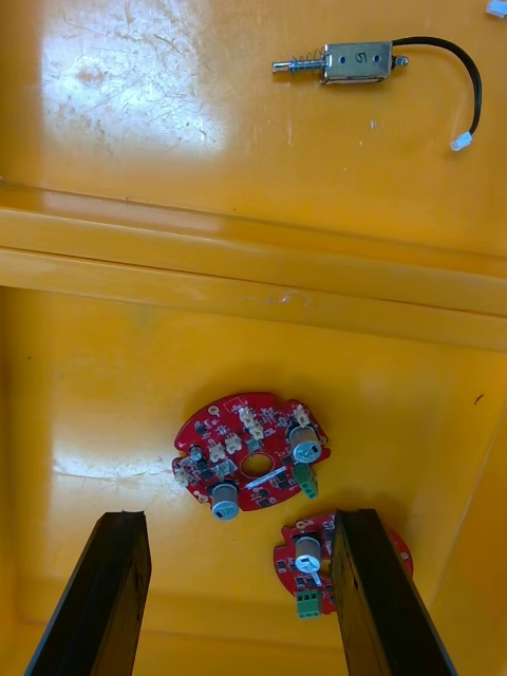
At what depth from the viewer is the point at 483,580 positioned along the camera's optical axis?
0.25 metres

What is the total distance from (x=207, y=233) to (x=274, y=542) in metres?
0.22

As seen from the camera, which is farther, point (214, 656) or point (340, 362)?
point (214, 656)

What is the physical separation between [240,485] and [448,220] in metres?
0.20

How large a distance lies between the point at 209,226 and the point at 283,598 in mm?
272

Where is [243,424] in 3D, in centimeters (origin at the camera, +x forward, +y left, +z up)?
(23.7, 0.0, -5.5)

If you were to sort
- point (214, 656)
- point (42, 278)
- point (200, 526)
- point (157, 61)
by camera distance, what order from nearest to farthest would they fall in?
point (42, 278), point (157, 61), point (200, 526), point (214, 656)

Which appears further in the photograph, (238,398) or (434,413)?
(434,413)

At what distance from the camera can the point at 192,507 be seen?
0.897ft

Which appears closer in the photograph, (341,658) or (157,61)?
(157,61)

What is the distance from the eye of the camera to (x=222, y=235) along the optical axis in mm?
167

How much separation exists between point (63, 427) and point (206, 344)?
105mm

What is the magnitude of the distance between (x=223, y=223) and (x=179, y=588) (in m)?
0.26

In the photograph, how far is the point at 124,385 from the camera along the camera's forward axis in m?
0.24

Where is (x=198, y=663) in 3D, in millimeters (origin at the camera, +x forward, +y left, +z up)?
(301, 33, -247)

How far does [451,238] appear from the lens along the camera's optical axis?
8.70 inches

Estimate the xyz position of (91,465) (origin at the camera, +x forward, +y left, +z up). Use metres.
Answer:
(0.263, 0.097, -0.087)

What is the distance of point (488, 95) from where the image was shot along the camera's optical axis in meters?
0.20

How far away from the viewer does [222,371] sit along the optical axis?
0.24 metres

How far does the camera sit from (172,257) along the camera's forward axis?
6.28 inches

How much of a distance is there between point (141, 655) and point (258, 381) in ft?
0.76

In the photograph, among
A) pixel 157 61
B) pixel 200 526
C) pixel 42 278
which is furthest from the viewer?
pixel 200 526

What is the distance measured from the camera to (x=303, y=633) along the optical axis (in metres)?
0.31
